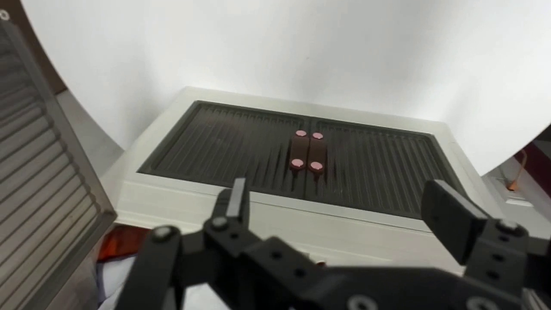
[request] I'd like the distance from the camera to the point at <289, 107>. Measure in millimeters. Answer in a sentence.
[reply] From the viewpoint of this photo, the point at <289, 107> is 536 mm away.
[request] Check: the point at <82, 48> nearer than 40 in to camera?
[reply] yep
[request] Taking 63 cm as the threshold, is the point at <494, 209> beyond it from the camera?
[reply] nope
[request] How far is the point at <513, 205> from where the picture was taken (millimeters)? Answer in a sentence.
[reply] The point at <513, 205> lies at roughly 918 mm from the camera.
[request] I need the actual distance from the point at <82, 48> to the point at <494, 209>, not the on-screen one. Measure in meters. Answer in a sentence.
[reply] The actual distance between the point at <82, 48> and the point at <494, 209> is close to 0.680 m.
